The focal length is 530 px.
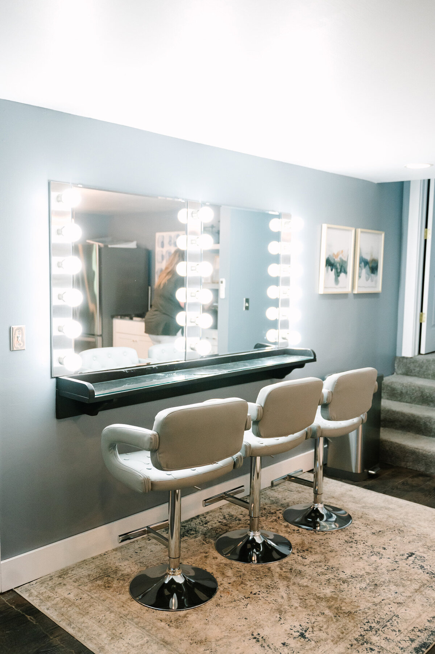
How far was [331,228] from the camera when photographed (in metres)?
3.95

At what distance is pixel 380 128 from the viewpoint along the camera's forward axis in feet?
8.93

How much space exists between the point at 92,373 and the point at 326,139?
1.77 m

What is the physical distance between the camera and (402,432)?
4391mm

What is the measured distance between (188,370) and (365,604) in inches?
56.2

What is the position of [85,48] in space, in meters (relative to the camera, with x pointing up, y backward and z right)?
(0.91, -1.75, -0.43)

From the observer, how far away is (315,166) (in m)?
3.71

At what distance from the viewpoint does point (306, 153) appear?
10.8 feet

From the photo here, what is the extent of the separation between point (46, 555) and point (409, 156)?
3058 millimetres

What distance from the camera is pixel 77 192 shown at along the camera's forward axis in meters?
2.50

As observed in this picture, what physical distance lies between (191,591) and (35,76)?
222 centimetres

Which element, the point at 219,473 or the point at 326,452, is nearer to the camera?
the point at 219,473

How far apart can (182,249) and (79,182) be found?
2.29ft

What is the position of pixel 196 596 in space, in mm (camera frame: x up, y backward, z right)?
(-1196, -2375, -94)

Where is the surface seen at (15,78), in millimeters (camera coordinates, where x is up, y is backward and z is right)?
(932, -2002, -755)

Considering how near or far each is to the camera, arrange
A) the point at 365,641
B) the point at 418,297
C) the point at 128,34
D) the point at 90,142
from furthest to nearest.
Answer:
the point at 418,297 > the point at 90,142 > the point at 365,641 > the point at 128,34

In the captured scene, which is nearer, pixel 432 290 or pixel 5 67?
pixel 5 67

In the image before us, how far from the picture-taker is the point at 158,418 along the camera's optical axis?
2090mm

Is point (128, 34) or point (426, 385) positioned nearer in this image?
point (128, 34)

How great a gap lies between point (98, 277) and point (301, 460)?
86.7 inches

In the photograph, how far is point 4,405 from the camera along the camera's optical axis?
234 cm

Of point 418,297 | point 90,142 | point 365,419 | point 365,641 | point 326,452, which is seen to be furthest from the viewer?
point 418,297

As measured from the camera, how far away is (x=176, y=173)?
292 centimetres
